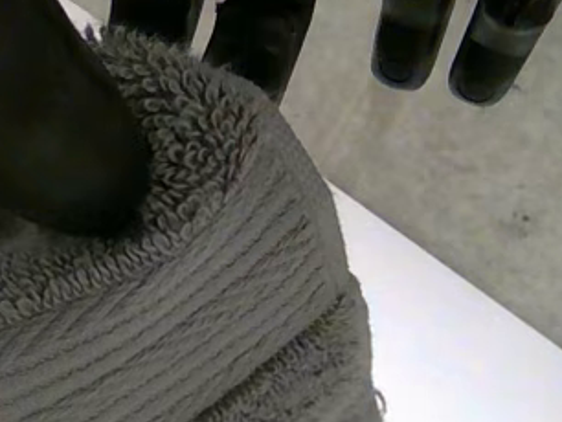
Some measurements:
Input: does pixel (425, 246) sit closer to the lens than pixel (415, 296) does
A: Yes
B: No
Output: B
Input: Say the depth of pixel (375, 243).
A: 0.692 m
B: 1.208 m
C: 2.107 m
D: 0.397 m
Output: A
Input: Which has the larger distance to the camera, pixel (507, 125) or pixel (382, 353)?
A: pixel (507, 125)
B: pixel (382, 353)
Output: A
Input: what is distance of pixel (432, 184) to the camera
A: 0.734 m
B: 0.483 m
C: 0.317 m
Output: A
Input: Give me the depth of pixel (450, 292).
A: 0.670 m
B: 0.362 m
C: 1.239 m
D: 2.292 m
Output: A
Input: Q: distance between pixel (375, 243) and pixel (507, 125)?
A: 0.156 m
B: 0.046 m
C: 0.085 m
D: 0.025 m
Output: A
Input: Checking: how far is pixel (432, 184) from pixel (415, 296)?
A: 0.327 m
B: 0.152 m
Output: B
